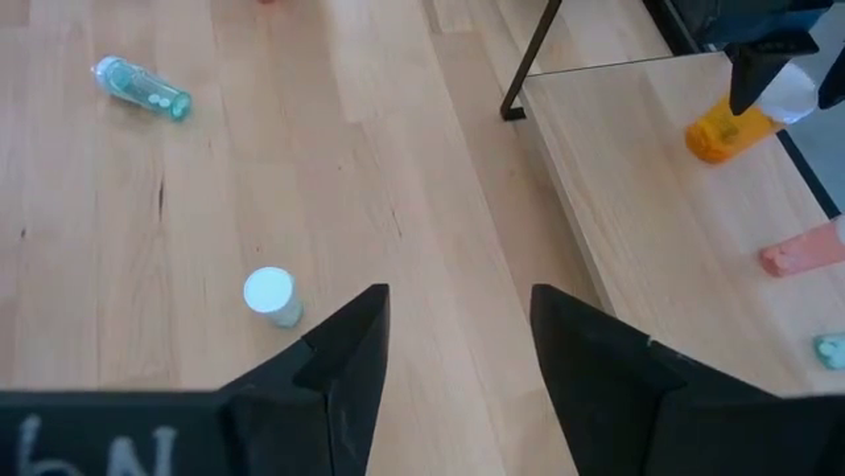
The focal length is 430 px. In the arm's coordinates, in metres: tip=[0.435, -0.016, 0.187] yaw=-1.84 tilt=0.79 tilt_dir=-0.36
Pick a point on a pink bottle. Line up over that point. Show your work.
Pink bottle: pixel (799, 251)
Where the gripper would land: (412, 383)
Error right in the picture ≈ 0.246 m
Error up in the picture ≈ 0.078 m
Picture right, in the arm's axes = (cos(yaw), sin(yaw)) = (cos(-1.84), sin(-1.84)) = (-0.266, -0.964)
Picture up, in the arm's axes = (-sin(yaw), cos(yaw)) = (0.964, -0.266)
Move = error right · picture right + error up · picture up = 0.246 · (-0.266, -0.964) + 0.078 · (0.964, -0.266) = (0.010, -0.258) m
New position = tip + move = (0.435, -0.016) + (0.010, -0.258) = (0.445, -0.274) m
Length of the move = √(0.010² + (-0.258)²) = 0.258 m
Lined up before moving (within 0.02 m)? 0.258 ≥ 0.02, so no
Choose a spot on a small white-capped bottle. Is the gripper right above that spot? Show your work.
Small white-capped bottle: pixel (271, 294)
Where the gripper would land: (412, 383)
Error right in the picture ≈ -0.084 m
Error up in the picture ≈ 0.040 m
Picture right, in the arm's axes = (cos(yaw), sin(yaw)) = (cos(-1.84), sin(-1.84)) = (-0.266, -0.964)
Picture up, in the arm's axes = (-sin(yaw), cos(yaw)) = (0.964, -0.266)
Move = error right · picture right + error up · picture up = -0.084 · (-0.266, -0.964) + 0.040 · (0.964, -0.266) = (0.061, 0.070) m
New position = tip + move = (0.435, -0.016) + (0.061, 0.070) = (0.496, 0.054) m
Length of the move = √(0.061² + 0.070²) = 0.093 m
Lined up (within 0.02 m)? 0.093 ≥ 0.02, so no
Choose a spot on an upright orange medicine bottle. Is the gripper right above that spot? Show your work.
Upright orange medicine bottle: pixel (720, 132)
Where the gripper would land: (412, 383)
Error right in the picture ≈ 0.216 m
Error up in the picture ≈ 0.169 m
Picture right, in the arm's axes = (cos(yaw), sin(yaw)) = (cos(-1.84), sin(-1.84)) = (-0.266, -0.964)
Picture up, in the arm's axes = (-sin(yaw), cos(yaw)) = (0.964, -0.266)
Move = error right · picture right + error up · picture up = 0.216 · (-0.266, -0.964) + 0.169 · (0.964, -0.266) = (0.105, -0.253) m
New position = tip + move = (0.435, -0.016) + (0.105, -0.253) = (0.540, -0.269) m
Length of the move = √(0.105² + (-0.253)²) = 0.274 m
Lined up (within 0.02 m)? 0.274 ≥ 0.02, so no
